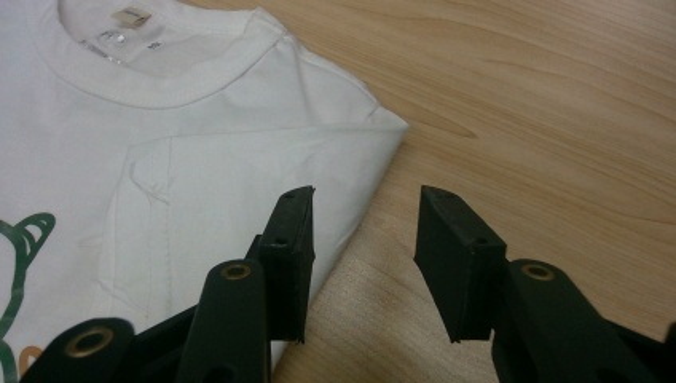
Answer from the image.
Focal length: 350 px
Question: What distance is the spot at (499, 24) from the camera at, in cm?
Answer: 19 cm.

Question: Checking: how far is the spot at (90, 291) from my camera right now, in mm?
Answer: 125 mm.

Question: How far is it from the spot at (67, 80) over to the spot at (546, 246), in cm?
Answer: 22 cm.

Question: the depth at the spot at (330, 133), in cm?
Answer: 15 cm.

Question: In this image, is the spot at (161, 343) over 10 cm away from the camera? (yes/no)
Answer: No.

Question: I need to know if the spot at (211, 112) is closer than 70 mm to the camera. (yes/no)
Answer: No.

